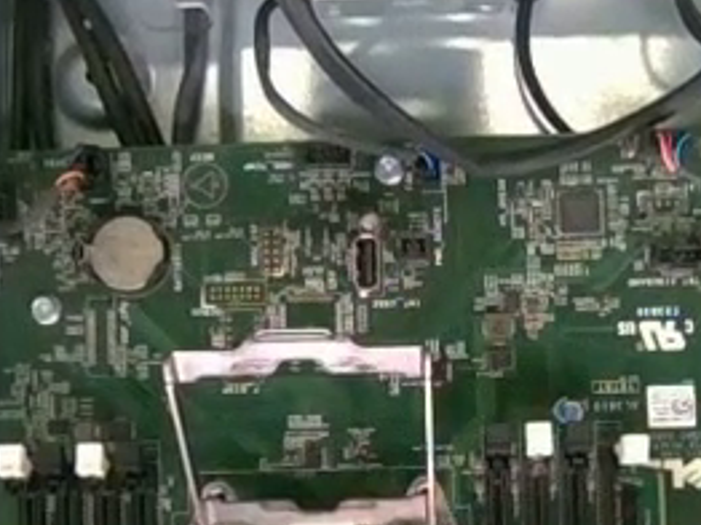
So how far away from us is the cpu cover at pixel (298, 354) in this picture? Answer in a sentence.

In this image, the depth of the cpu cover at pixel (298, 354) is roughly 28.8cm.

Are the camera and pixel (541, 119) less than 10cm apart?

No.

how far away is pixel (699, 424) from the cpu cover at pixel (298, 354)
Answer in a sentence.

The distance from the cpu cover at pixel (298, 354) to pixel (699, 424) is 11.0cm.

Depth to pixel (6, 400), please. Answer in a sentence.

Judging by eye, pixel (6, 400) is 29.3cm from the camera.

Give the depth of pixel (597, 12) relative to the camera. Answer in a sentence.

The distance between the lens and pixel (597, 12) is 30.7cm.

How far does the camera sit from pixel (65, 435)? Answer in a sentence.

Pixel (65, 435) sits 29.0cm from the camera.

